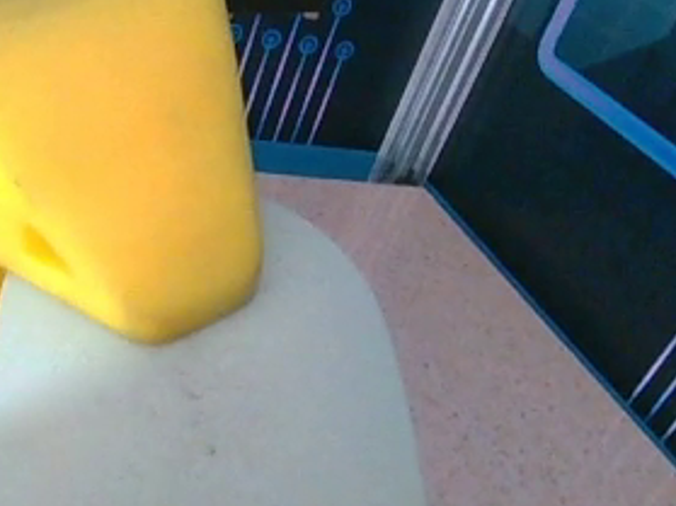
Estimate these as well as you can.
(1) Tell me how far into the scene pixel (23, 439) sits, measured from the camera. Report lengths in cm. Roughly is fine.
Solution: Around 8 cm
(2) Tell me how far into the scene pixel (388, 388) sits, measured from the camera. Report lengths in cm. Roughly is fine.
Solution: Around 9 cm
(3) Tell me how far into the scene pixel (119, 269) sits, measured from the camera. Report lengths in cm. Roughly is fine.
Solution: Around 8 cm
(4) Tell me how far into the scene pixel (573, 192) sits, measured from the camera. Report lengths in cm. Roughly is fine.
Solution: Around 79 cm
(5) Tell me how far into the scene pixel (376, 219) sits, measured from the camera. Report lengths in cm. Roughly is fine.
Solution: Around 81 cm
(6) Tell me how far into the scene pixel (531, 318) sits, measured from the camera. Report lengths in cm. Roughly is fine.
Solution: Around 76 cm
